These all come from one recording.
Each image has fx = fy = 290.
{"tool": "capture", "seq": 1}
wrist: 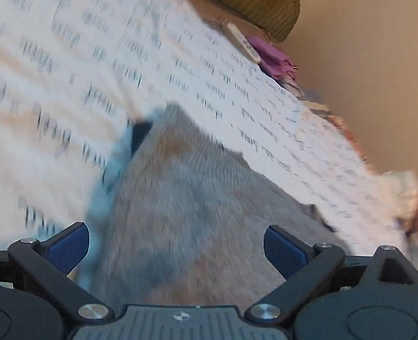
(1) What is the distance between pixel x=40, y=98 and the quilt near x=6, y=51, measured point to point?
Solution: 0.057 m
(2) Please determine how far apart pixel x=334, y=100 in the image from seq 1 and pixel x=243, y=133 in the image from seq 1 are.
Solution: 1.859 m
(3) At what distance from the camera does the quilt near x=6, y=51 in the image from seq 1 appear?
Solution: 0.180 m
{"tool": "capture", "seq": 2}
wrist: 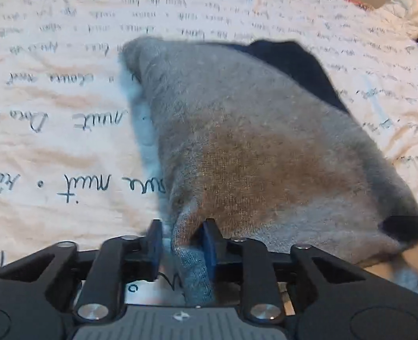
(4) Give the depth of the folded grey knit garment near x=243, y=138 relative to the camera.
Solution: 0.183 m
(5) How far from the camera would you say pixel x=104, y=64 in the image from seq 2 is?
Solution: 0.274 m
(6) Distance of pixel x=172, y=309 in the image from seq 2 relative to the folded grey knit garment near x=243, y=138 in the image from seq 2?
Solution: 0.133 m
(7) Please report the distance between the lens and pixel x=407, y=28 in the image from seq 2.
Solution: 0.661 m
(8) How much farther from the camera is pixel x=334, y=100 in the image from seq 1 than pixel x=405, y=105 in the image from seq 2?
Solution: 1.606 m
